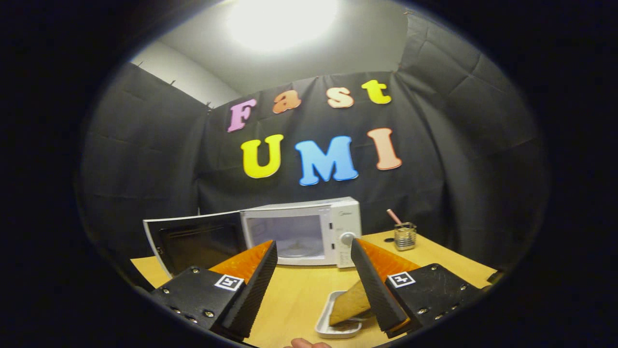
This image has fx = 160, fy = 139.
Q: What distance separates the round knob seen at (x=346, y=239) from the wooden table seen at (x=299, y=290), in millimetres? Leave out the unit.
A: 215
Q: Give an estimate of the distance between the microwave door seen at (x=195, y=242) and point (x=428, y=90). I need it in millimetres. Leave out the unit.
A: 1421
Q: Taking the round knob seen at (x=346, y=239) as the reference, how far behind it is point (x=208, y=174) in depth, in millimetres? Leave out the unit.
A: 649
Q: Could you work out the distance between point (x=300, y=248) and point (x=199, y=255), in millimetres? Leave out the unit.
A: 352
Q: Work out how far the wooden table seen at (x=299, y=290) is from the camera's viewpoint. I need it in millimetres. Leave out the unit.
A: 325
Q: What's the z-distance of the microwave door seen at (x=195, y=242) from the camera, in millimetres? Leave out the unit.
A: 298
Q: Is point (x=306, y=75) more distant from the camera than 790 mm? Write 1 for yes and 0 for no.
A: 1
